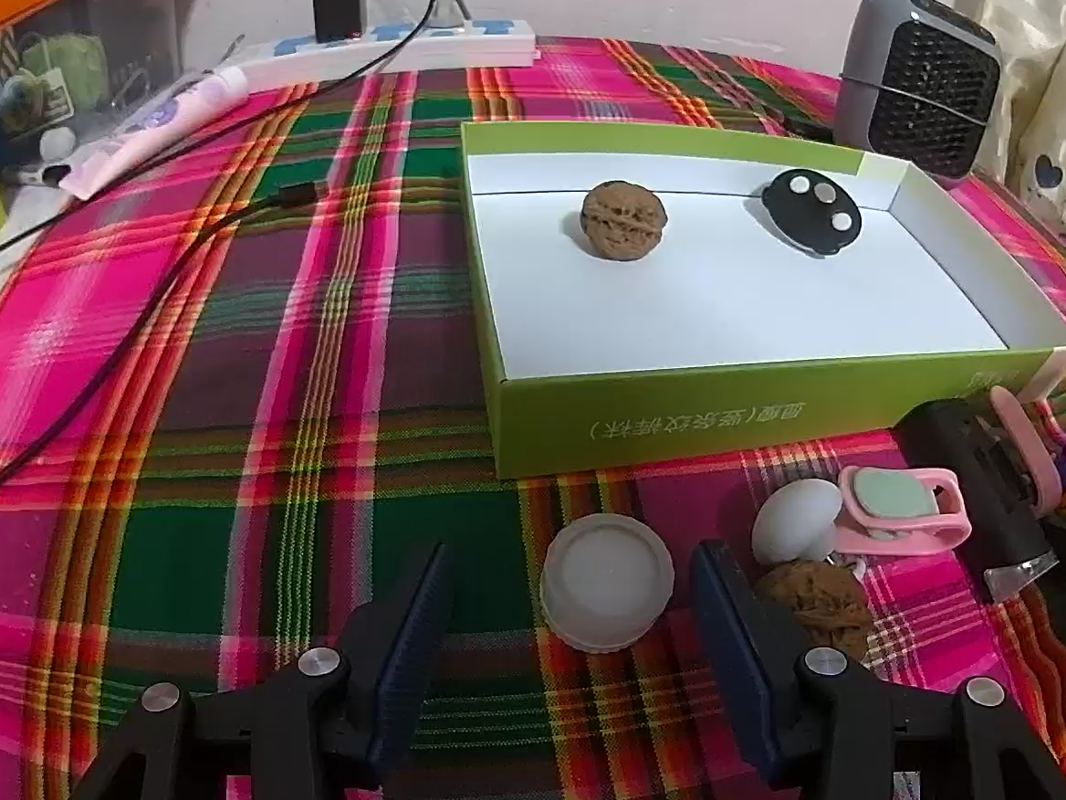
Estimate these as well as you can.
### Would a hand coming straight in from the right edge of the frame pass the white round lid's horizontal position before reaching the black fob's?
no

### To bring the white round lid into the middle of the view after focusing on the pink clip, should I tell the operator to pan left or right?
left

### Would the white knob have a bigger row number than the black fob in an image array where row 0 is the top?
yes

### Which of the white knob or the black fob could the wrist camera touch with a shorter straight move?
the white knob

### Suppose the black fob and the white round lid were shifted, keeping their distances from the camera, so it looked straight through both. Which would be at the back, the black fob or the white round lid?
the black fob

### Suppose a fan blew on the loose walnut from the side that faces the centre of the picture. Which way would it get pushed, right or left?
right

